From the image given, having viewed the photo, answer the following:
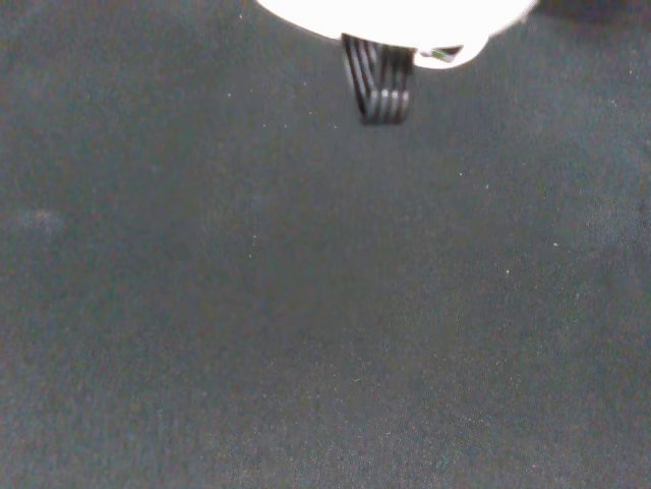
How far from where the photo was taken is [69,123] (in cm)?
23.1

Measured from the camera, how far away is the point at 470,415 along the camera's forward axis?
0.20 m

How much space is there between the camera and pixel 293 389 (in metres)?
0.21

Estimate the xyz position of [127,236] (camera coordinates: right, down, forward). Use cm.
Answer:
(-7.1, -0.3, 22.2)

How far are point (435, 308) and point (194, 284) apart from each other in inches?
3.30

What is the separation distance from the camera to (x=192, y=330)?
0.21 m

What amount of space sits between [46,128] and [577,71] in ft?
0.63

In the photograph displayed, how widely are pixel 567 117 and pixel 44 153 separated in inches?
7.41

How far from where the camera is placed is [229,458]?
0.21 metres

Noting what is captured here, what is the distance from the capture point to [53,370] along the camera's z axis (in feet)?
0.70

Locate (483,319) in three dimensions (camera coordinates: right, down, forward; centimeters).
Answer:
(5.2, 2.5, 21.0)

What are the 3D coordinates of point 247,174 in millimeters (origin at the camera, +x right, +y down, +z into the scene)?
(-29, -25, 223)

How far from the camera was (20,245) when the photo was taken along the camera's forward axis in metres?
0.22

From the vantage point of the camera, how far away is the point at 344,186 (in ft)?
0.72

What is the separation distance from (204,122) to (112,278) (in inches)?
2.55

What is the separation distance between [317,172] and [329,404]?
0.265 ft

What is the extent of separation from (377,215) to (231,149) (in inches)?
2.30

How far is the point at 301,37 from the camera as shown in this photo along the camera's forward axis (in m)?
0.23
